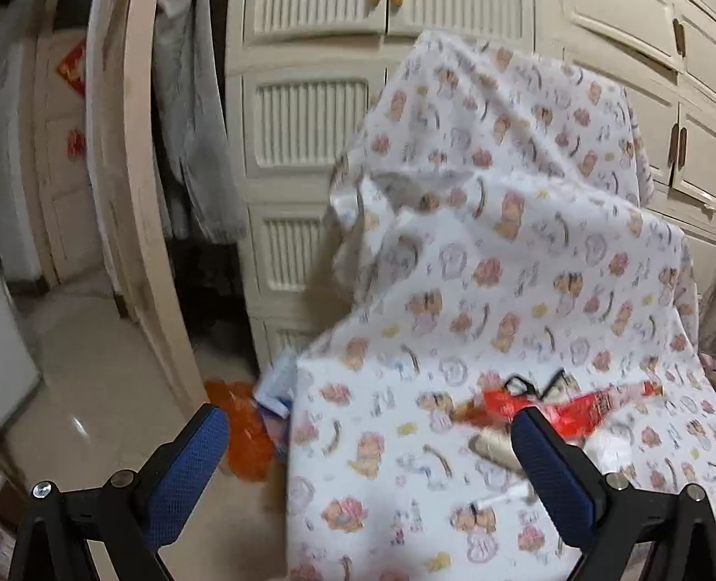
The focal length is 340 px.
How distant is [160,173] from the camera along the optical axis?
53.5 centimetres

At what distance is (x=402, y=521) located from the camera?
8.02 inches

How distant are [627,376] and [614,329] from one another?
2.87 inches

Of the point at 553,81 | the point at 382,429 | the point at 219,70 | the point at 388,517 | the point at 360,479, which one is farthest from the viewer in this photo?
the point at 219,70

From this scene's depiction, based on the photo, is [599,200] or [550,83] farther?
[550,83]

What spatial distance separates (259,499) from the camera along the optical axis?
0.597m

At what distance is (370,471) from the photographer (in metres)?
0.245

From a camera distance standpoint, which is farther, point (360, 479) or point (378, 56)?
point (378, 56)

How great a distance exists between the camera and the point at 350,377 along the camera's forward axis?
347mm

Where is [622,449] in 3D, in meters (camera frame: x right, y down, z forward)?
(0.267, 0.156, 0.231)

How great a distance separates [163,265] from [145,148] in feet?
0.538

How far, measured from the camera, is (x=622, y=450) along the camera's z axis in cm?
23.1

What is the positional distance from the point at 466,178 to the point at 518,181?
0.054m

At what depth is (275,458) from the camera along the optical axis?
65.4 centimetres

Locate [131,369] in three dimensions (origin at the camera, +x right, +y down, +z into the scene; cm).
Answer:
(-76.5, 25.2, 92.2)

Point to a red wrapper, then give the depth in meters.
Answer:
(560, 406), 0.287 meters

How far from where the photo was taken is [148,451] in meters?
0.658

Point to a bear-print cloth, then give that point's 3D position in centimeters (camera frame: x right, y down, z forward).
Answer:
(477, 285), at (12.0, -0.6, 32.2)

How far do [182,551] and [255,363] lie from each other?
2.034 ft
